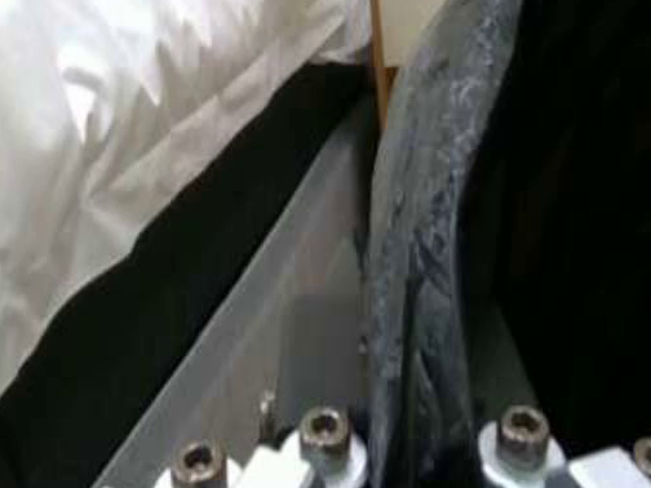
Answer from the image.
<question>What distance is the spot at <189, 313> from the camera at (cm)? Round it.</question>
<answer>58 centimetres</answer>
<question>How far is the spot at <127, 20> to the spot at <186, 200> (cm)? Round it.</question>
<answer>17 centimetres</answer>
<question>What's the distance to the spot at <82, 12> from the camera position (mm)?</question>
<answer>396 millimetres</answer>
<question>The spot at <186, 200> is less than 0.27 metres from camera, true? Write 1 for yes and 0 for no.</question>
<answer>0</answer>
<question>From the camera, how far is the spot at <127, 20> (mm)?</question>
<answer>433 millimetres</answer>
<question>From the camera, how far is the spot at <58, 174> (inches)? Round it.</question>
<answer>14 inches</answer>
